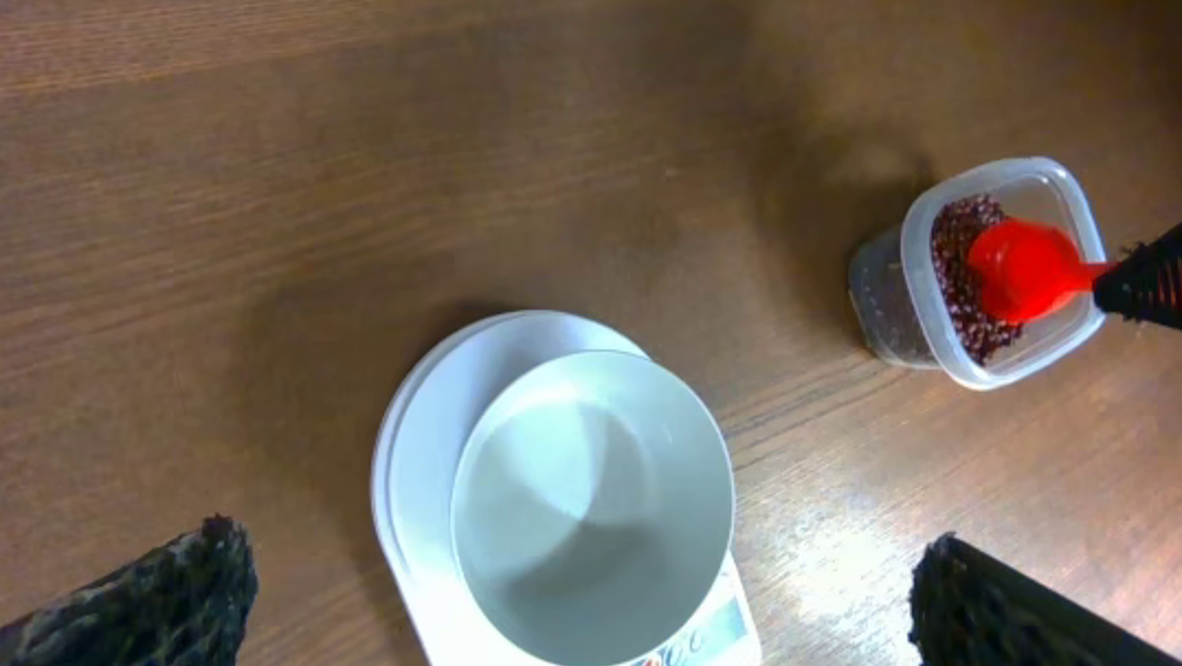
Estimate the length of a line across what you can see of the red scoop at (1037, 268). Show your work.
Real size ≈ 5.7 cm
Endpoints: (1014, 221), (1058, 309)
Size in pixels = √((1058 − 1014)² + (309 − 221)²) = 98 px
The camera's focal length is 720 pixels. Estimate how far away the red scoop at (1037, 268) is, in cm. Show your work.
Distance from the camera = focal length × real size ÷ size in pixels = 720 × 5.7 ÷ 98 = 41.9 cm
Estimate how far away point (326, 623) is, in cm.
30.5
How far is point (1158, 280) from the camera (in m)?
0.332
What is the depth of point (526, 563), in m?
0.305
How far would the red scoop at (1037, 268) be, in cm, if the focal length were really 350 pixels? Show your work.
Distance from the camera = focal length × real size ÷ size in pixels = 350 × 5.7 ÷ 98 = 20.4 cm
